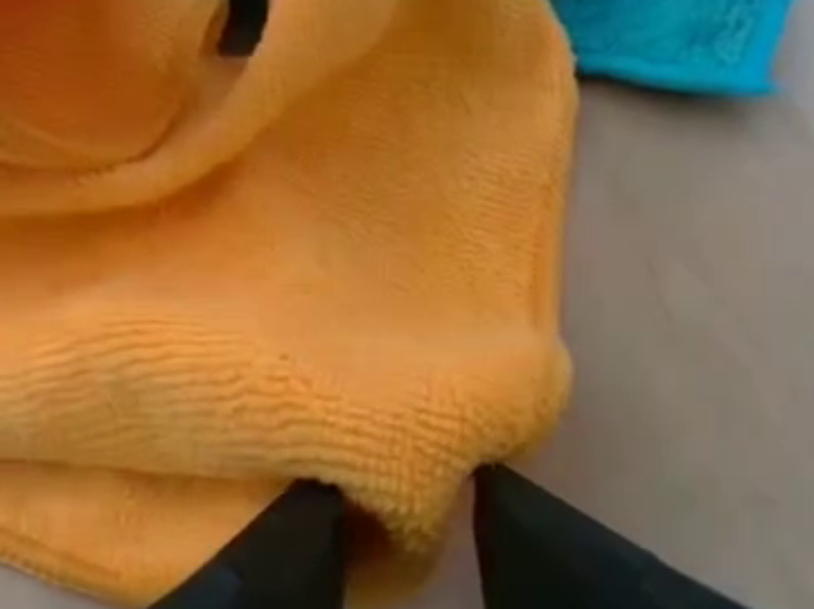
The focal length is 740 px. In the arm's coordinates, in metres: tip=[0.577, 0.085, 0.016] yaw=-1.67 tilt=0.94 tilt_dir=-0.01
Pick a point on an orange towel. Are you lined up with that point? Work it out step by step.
Orange towel: pixel (93, 276)
Spot straight below the gripper: (428, 501)
Gap right in the picture ≈ -0.060 m
Gap up in the picture ≈ 0.047 m
Picture right, in the arm's axes = (cos(yaw), sin(yaw)) = (cos(-1.67), sin(-1.67)) = (-0.099, -0.995)
Picture up, in the arm's axes = (-sin(yaw), cos(yaw)) = (0.995, -0.099)
Move = gap right * picture right + gap up * picture up = -0.060 * (-0.099, -0.995) + 0.047 * (0.995, -0.099) = (0.053, 0.055) m
Target = tip + move = (0.577, 0.085) + (0.053, 0.055) = (0.630, 0.140) m
Length of the move = sqrt(0.053^2 + 0.055^2) = 0.076 m
Lined up (within 0.02 m)? 0.076 >= 0.02, so no
